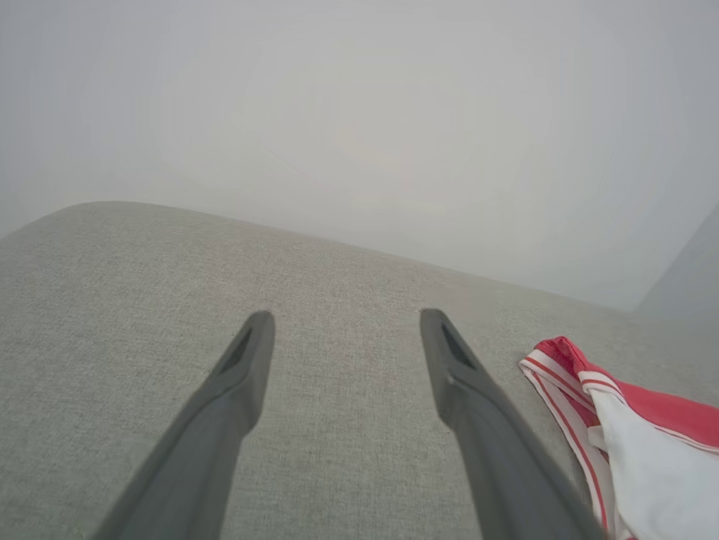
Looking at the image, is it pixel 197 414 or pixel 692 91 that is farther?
pixel 692 91

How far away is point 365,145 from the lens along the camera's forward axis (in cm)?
58.2

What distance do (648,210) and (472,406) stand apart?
756mm

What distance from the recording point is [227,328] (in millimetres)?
272

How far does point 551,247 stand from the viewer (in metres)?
0.682

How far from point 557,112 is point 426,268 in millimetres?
358

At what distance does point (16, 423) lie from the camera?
18.2 cm

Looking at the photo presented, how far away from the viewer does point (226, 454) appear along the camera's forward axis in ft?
0.230

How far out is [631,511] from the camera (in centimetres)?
21.6

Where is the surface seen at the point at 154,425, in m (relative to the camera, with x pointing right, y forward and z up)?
(-0.112, 0.200, -0.085)

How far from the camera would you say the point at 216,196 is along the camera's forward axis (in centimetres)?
62.8

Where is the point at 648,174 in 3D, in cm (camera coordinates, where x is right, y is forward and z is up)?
(48.2, 60.4, 15.9)

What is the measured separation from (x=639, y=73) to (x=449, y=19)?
0.295 metres

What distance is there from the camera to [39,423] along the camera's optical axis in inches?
7.30

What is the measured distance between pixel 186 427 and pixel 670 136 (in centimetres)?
76.5

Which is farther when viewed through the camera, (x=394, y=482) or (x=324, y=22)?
(x=324, y=22)

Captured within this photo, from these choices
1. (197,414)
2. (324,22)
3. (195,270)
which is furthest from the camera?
(324,22)

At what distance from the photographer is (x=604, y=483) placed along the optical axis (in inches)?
9.07

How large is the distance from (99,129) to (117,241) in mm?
350

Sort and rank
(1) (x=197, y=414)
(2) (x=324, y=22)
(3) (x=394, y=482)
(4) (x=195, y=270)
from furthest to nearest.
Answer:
(2) (x=324, y=22), (4) (x=195, y=270), (3) (x=394, y=482), (1) (x=197, y=414)

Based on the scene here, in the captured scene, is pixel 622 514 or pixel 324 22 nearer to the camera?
pixel 622 514

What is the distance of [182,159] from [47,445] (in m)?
0.515

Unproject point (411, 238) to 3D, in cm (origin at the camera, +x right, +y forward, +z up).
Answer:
(9.5, 67.2, 5.7)
